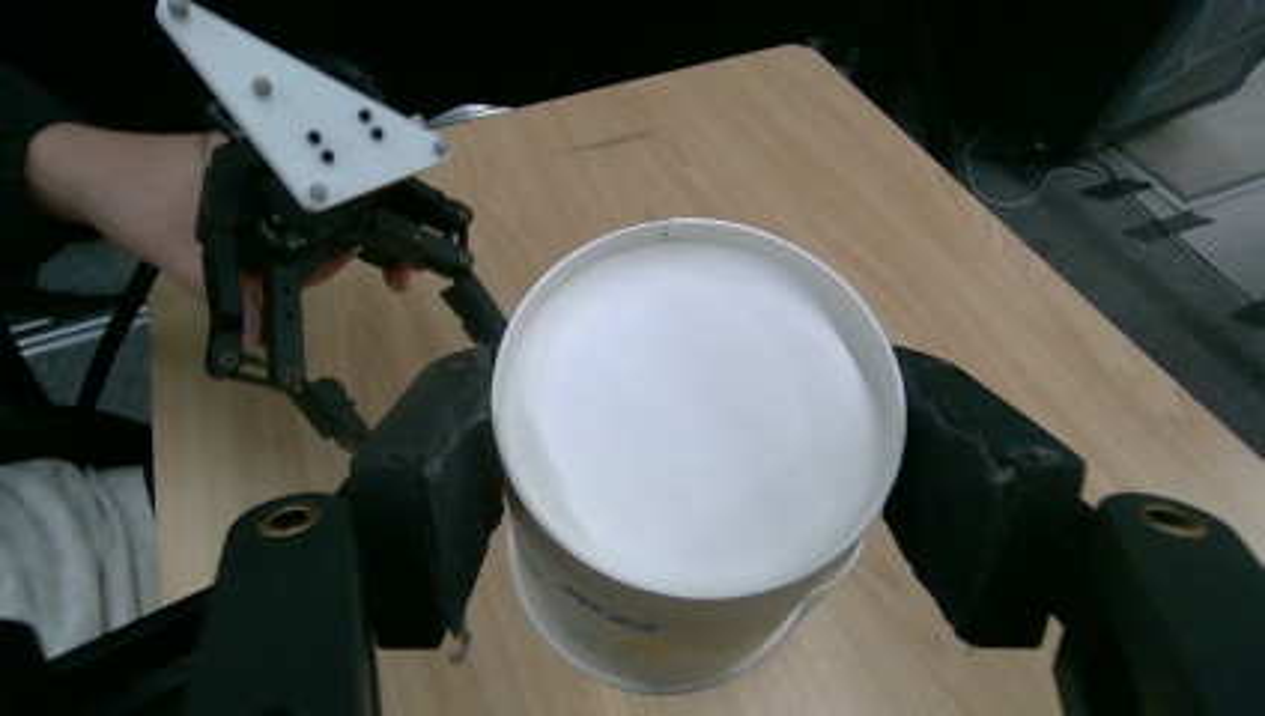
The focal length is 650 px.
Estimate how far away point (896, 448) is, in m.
0.082
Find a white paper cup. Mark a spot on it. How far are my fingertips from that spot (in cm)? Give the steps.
Where the fingertips would meet: at (681, 407), depth ≈ 11.2 cm
White paper cup: at (699, 395), depth ≈ 8.9 cm
Forward = object depth - fingertip depth = 8.9 - 11.2 = -2.3 cm
Right of the fingertips ≈ 0.1 cm
Down from the fingertips ≈ -0.3 cm
Straight-line distance = √(forward² + right² + down²) = √((-2.3)² + 0.1² + (-0.3)²) = 2.3 cm
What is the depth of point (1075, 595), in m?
0.069
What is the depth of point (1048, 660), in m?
0.319
